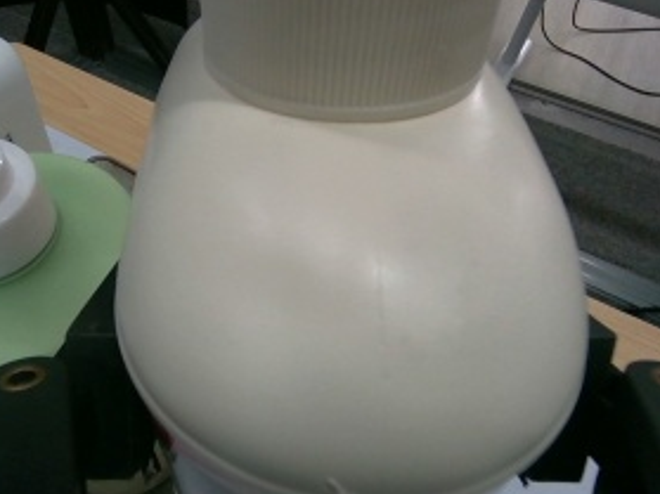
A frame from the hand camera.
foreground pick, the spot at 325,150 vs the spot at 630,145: spot at 325,150
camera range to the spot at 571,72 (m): 1.638
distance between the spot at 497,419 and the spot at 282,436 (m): 0.024
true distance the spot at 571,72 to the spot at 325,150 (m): 1.805
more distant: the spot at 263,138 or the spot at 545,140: spot at 545,140
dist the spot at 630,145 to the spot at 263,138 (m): 1.648
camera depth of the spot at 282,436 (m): 0.055
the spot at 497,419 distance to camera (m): 0.059
